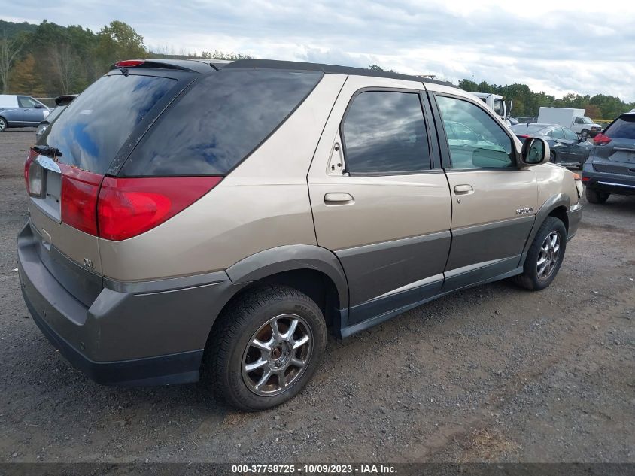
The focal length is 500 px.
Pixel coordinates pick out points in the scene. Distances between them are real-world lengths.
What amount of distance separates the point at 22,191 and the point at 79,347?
7295 millimetres

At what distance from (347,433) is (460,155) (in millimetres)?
2118

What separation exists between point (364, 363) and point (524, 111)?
74.9 metres

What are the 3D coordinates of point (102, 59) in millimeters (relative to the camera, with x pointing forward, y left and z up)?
(63616, 27262, 22634)

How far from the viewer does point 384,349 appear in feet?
11.8

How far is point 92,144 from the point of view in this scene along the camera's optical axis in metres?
2.47

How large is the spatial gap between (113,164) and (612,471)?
9.21 feet

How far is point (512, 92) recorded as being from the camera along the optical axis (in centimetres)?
7092

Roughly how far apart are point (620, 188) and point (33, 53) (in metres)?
69.0

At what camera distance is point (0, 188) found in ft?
28.5

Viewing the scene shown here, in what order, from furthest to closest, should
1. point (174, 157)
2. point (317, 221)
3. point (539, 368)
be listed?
point (539, 368) > point (317, 221) > point (174, 157)

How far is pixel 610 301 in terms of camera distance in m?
4.67

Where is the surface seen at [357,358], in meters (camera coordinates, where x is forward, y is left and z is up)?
(3.47, -0.28, -0.83)

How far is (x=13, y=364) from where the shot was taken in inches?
125

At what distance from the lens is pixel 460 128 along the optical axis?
3.78m

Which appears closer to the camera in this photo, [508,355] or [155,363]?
[155,363]

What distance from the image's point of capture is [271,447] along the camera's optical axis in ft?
8.40

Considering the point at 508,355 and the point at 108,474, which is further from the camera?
the point at 508,355

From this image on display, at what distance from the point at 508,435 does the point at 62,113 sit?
3193 mm

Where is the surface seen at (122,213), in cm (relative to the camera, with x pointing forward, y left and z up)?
(217, 84, 11)

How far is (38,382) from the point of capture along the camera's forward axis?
3.02 m

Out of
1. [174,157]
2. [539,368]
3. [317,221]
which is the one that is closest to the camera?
[174,157]
